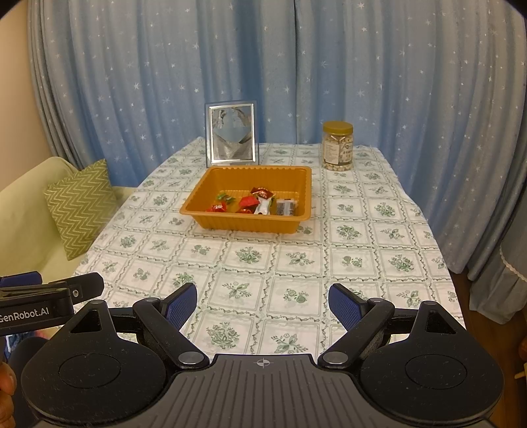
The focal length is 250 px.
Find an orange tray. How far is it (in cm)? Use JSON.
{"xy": [286, 181], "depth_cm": 62.9}
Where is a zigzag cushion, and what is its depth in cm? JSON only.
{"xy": [81, 201], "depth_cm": 93.5}
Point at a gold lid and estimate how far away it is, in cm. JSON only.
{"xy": [333, 126], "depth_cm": 67.2}
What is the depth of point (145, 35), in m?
0.734
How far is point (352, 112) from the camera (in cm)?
85.2
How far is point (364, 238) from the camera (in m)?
0.489
